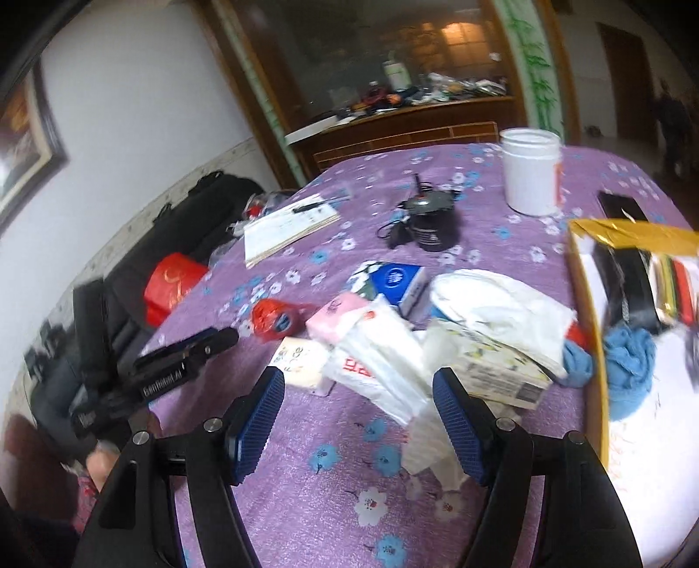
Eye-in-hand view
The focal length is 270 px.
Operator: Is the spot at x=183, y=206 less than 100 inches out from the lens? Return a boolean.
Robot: true
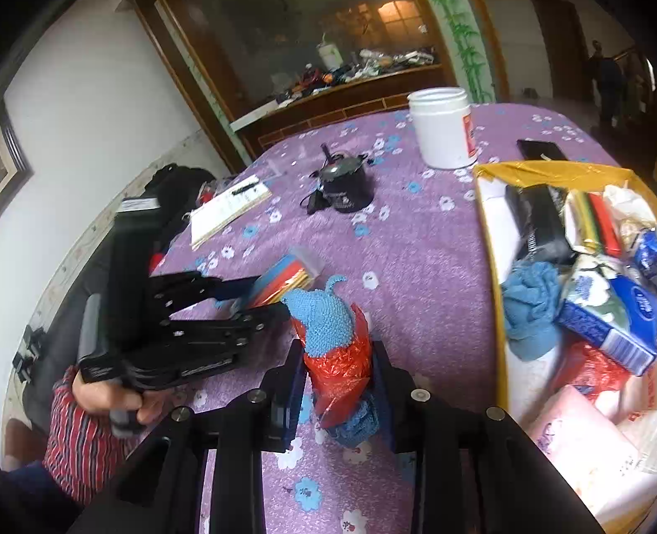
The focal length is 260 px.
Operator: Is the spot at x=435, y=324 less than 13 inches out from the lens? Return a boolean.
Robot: true
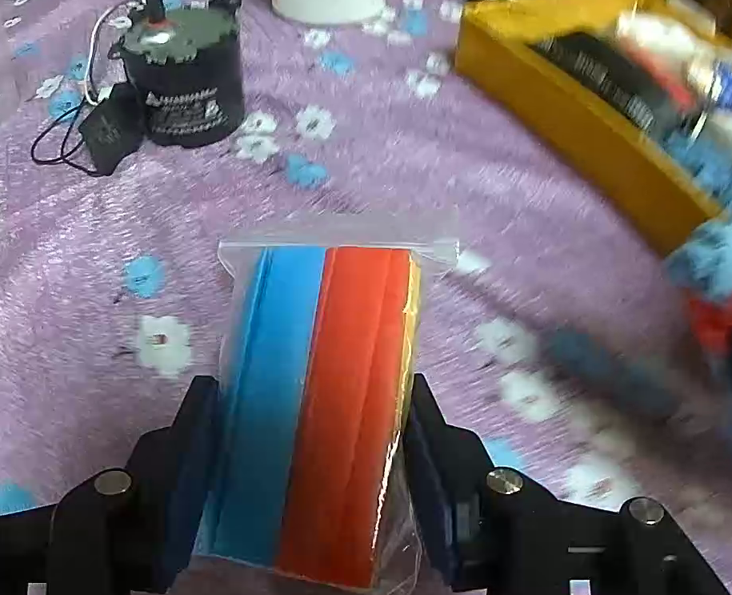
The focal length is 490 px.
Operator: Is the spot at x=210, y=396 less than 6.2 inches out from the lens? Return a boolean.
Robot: true
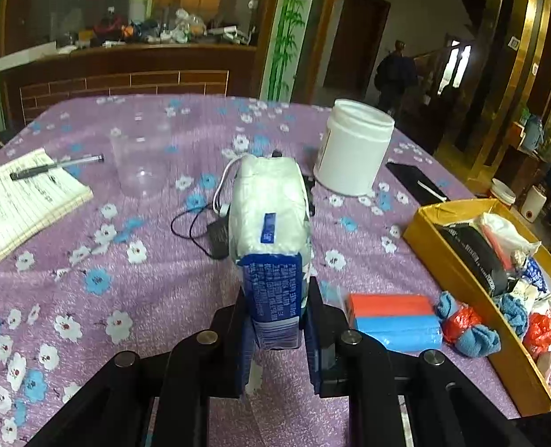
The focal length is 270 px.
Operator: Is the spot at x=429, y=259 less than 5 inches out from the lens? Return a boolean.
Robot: false
